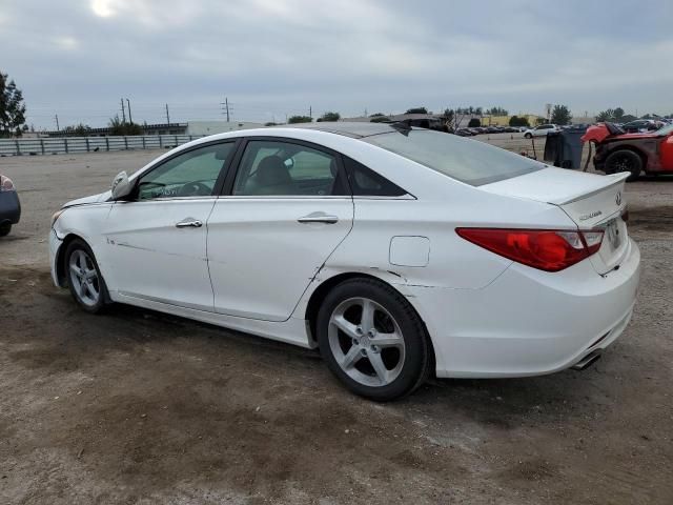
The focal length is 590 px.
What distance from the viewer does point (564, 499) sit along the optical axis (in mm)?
2502

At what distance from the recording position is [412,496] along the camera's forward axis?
2545 mm

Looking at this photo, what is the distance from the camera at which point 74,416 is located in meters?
3.34

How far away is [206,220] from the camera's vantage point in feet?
12.8

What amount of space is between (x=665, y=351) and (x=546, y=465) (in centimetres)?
174

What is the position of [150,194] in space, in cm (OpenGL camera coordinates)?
(-140, 44, -446)

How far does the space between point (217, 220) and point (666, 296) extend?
3783 millimetres

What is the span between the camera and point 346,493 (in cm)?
258

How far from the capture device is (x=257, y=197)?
3742 mm

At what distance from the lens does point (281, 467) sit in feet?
9.13

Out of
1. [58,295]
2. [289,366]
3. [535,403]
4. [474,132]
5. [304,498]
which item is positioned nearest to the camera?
[304,498]

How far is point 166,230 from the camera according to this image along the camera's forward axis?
13.7ft

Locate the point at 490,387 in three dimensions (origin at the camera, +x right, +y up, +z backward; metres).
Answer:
(0.92, -0.81, -3.54)

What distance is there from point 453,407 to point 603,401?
0.85 m

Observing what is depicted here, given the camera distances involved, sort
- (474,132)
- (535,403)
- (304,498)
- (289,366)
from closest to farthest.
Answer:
(304,498) → (535,403) → (289,366) → (474,132)

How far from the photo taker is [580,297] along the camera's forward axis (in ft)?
9.16

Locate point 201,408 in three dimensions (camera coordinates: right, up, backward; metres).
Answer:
(-0.77, -0.89, -3.38)

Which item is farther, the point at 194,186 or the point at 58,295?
the point at 58,295

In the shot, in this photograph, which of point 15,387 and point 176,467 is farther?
point 15,387

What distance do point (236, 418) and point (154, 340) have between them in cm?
150

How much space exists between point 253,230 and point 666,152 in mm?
11935

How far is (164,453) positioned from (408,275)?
150cm
